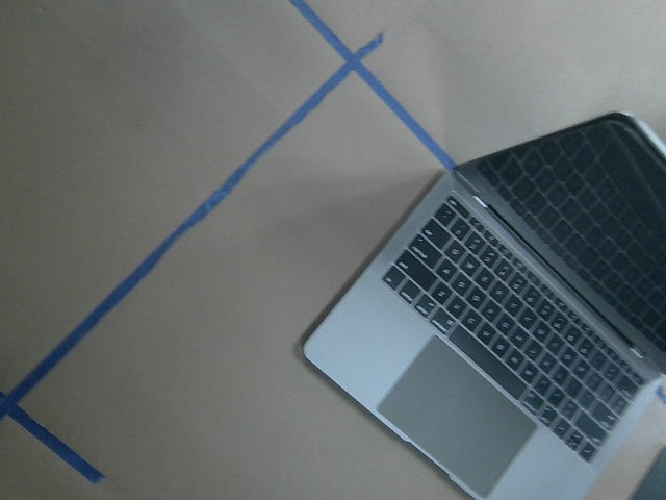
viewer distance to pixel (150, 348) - 373mm.
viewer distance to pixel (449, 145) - 410mm.
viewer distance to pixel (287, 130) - 390mm.
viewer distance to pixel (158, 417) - 373mm.
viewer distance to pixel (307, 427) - 391mm.
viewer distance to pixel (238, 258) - 384mm.
